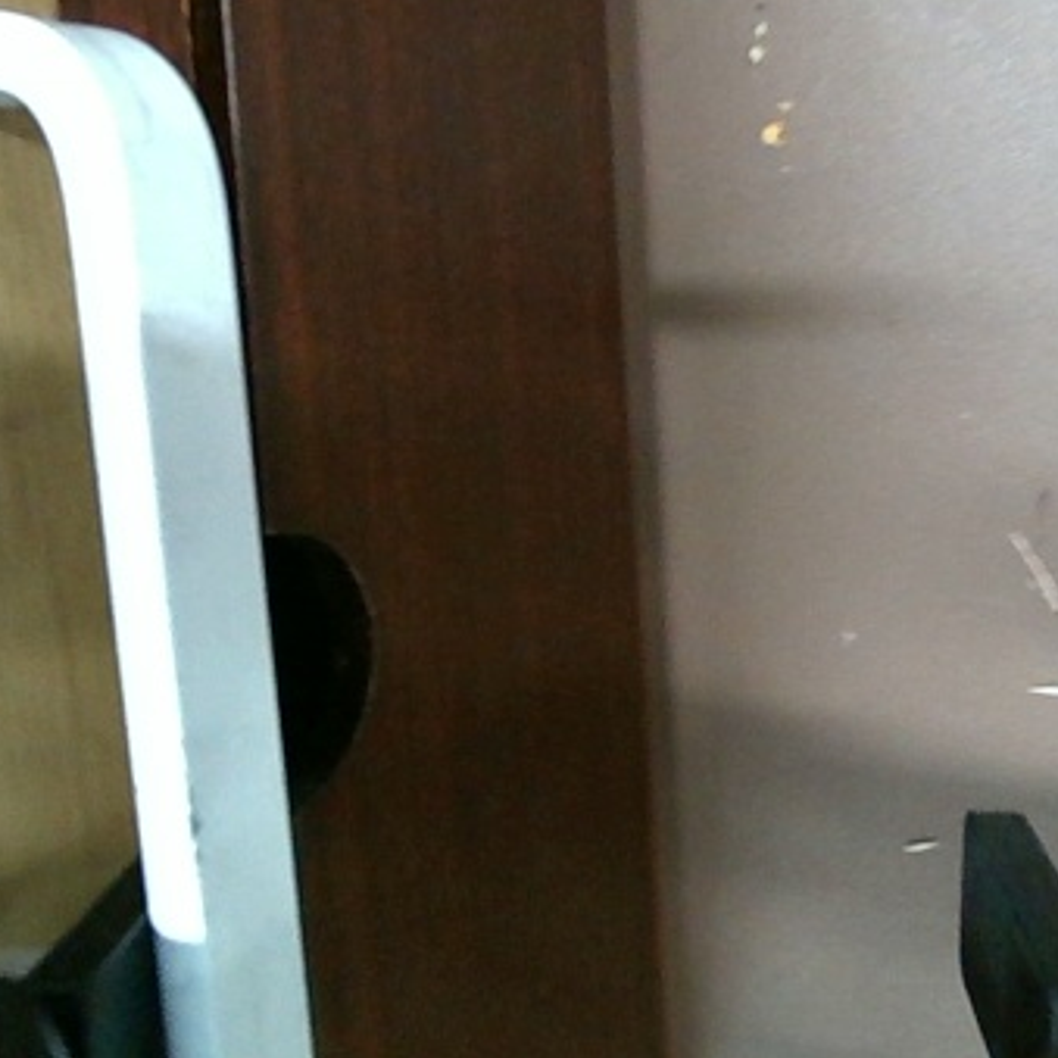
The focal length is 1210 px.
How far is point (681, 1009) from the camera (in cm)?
28.3
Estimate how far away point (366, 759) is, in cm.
18.2
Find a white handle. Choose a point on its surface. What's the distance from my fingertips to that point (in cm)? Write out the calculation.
Where the fingertips would meet: at (611, 836), depth ≈ 16.4 cm
White handle: at (120, 117), depth ≈ 11.0 cm
Forward = object depth - fingertip depth = 11.0 - 16.4 = -5.4 cm
Right of the fingertips ≈ -4.1 cm
Down from the fingertips ≈ -8.6 cm
Total distance = √(forward² + right² + down²) = √((-5.4)² + (-4.1)² + (-8.6)²) = 11.0 cm
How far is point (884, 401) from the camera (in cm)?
24.1
